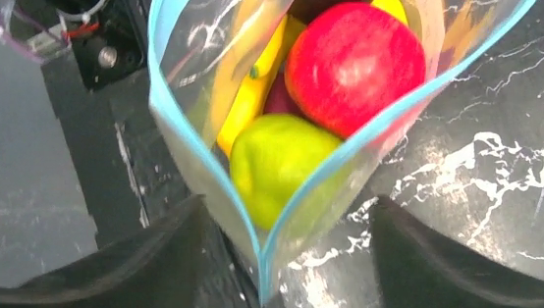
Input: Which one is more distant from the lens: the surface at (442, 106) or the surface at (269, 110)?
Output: the surface at (442, 106)
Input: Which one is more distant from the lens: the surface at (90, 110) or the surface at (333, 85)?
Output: the surface at (90, 110)
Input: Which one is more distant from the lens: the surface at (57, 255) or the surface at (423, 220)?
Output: the surface at (57, 255)
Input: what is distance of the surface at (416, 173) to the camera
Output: 345 mm
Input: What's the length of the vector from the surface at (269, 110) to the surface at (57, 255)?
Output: 287 mm
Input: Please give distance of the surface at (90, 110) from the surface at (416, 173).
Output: 316 mm
